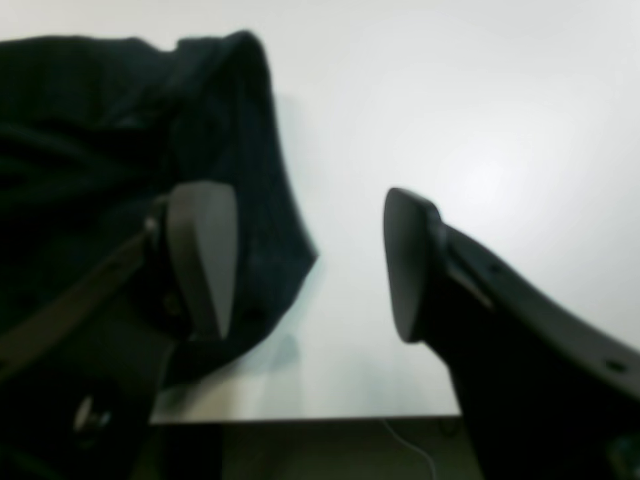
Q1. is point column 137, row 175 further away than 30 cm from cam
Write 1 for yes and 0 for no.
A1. 0

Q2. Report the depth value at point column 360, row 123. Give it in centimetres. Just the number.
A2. 19.5

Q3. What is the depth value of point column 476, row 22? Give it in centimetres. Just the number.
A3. 21.3

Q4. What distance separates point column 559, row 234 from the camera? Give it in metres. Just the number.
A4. 0.199

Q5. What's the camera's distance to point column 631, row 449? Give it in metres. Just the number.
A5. 0.043

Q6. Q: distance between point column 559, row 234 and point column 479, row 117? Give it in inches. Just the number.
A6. 3.0

